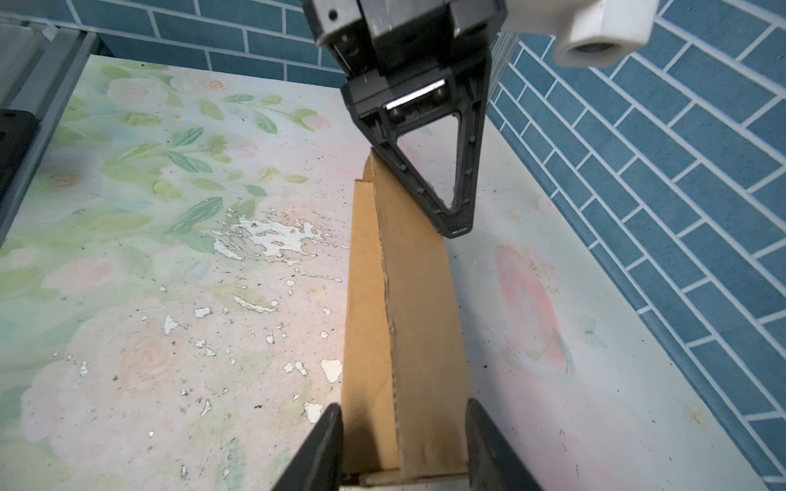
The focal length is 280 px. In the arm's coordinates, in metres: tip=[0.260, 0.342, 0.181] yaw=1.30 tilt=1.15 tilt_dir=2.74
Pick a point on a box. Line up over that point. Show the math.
Box: pixel (405, 386)
Going straight down, the gripper lands at: (396, 415)
Gap right in the image ≈ 0.004 m
Gap up in the image ≈ 0.009 m
Image right, in the arm's axes = (cos(yaw), sin(yaw)) = (cos(1.30), sin(1.30)) = (0.267, 0.964)
Image up, in the arm's axes = (-sin(yaw), cos(yaw)) = (-0.964, 0.267)
Move = gap right * image right + gap up * image up = 0.004 * (0.267, 0.964) + 0.009 * (-0.964, 0.267) = (-0.008, 0.006) m
New position = tip + move = (0.260, 0.342) + (-0.008, 0.006) = (0.252, 0.348) m
Length of the move = sqrt((-0.008)^2 + 0.006^2) = 0.010 m
Lined up before the move (within 0.02 m)? 0.010 < 0.02, so yes
